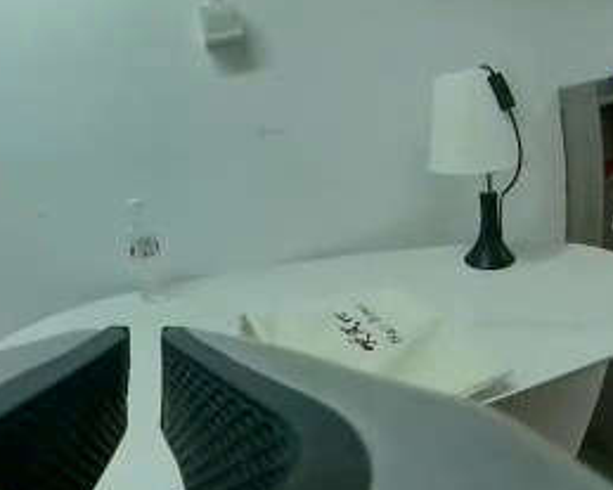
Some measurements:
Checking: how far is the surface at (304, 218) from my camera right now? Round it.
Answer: The camera is 87 cm from the surface at (304, 218).
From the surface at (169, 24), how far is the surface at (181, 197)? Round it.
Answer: 41 cm or so.
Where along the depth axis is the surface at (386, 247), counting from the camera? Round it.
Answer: About 96 cm.
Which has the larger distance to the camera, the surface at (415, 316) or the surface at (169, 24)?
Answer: The surface at (169, 24), by depth.
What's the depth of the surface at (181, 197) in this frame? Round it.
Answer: The depth is 77 cm.
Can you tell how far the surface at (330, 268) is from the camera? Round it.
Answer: Roughly 84 cm from the viewpoint.
